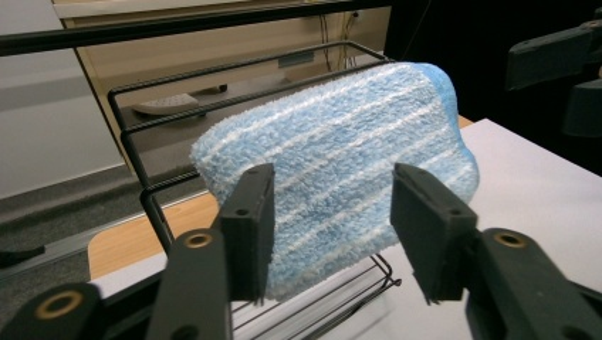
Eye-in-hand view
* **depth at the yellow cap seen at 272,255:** no yellow cap in this image
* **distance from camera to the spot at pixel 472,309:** 68mm
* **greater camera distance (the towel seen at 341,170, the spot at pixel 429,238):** the towel seen at 341,170
